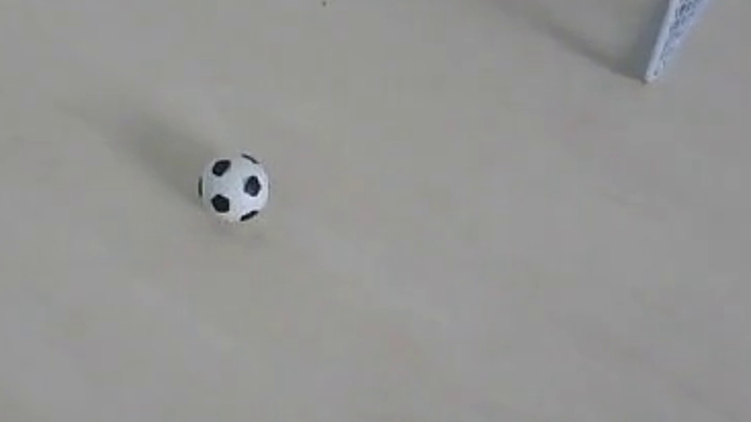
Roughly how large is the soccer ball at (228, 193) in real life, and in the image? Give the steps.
Physical span ≈ 3.4 cm
Edge pixels: (211, 211), (259, 163)
Apparent span = √((259 − 211)² + (211 − 163)²) = 68 px
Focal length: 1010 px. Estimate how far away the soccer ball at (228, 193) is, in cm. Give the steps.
Distance = focal length × physical span ÷ apparent span = 1010 × 3.4 ÷ 68 = 50.5 cm
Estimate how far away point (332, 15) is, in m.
0.59
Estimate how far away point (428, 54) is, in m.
0.57
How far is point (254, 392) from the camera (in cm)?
48.1
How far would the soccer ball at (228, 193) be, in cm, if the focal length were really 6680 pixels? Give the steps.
Distance = focal length × physical span ÷ apparent span = 6680 × 3.4 ÷ 68 = 334.0 cm
